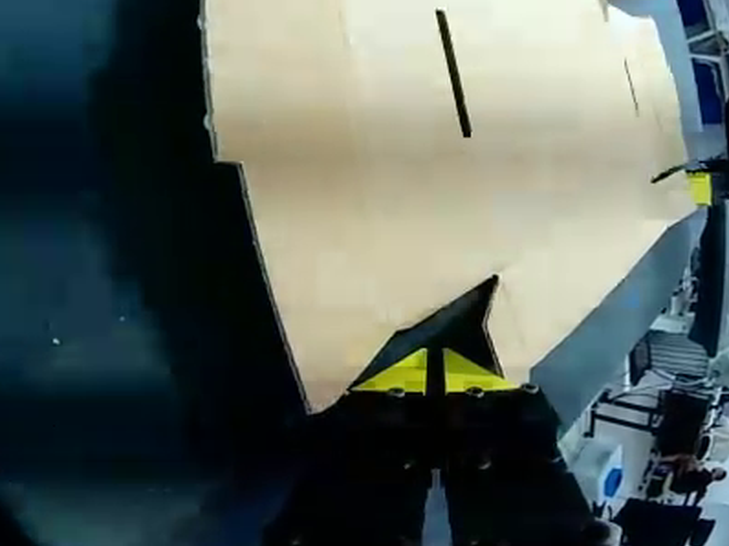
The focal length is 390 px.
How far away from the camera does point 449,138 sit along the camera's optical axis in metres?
0.111

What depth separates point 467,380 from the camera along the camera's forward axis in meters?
0.095

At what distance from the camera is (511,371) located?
13.3cm

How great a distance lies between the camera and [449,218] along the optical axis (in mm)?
114

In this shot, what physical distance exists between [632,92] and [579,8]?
0.088 m

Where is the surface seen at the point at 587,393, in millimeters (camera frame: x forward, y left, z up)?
(197, -128, -78)

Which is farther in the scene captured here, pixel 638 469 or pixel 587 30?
pixel 638 469

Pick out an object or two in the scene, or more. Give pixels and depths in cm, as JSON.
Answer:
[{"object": "dark slit", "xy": [455, 76], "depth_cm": 11.0}]

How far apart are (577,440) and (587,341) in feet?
7.687

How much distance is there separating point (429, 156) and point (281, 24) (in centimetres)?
5.6

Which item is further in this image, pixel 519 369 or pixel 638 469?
pixel 638 469

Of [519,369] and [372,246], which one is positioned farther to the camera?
[519,369]

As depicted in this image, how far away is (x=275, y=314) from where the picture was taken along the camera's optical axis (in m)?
0.088

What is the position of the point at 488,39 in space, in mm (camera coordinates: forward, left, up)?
(117, -43, 85)

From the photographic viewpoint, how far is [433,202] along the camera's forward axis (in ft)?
0.361

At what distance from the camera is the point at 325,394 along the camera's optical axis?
9.5cm

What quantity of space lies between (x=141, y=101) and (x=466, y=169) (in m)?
0.095

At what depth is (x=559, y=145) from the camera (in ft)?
0.483
